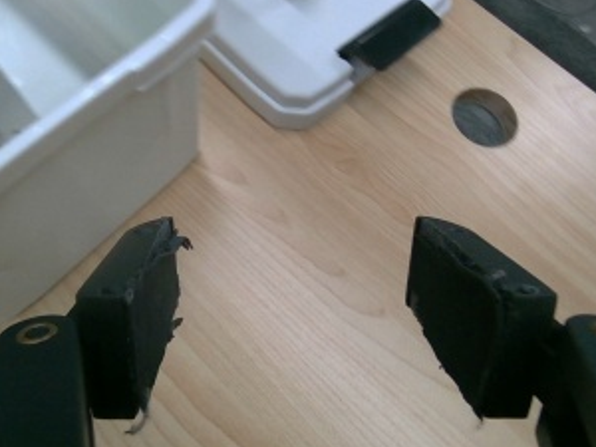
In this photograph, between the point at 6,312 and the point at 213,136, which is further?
the point at 213,136

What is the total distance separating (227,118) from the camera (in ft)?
0.936

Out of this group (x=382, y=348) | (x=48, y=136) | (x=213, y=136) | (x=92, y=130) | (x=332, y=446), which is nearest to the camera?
(x=48, y=136)

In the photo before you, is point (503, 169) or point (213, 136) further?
point (503, 169)

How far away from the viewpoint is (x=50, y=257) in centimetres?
20.2

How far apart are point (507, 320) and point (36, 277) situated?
21.3cm

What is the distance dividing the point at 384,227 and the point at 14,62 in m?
0.264

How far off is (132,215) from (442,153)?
20.8 cm

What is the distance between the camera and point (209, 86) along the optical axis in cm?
29.1

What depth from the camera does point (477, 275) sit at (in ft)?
0.256

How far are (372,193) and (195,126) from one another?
0.400 ft

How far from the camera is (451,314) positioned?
0.283 ft

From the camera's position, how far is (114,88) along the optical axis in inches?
5.56

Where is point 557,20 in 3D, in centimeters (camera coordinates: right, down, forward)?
(69.1, -54.3, 121.9)

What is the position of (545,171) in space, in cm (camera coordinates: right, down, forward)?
(17.0, -3.6, 31.4)

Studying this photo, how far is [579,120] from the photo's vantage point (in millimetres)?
334

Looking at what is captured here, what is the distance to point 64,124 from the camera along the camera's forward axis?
13.4 centimetres

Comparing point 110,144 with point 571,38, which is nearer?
point 110,144

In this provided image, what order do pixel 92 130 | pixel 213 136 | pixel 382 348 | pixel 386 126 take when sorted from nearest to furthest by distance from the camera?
pixel 92 130, pixel 382 348, pixel 213 136, pixel 386 126

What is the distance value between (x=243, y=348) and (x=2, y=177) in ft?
0.504

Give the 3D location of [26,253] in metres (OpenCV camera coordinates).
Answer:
(-0.120, 0.013, 0.180)

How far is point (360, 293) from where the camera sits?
0.860 feet

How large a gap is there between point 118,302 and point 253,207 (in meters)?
0.203
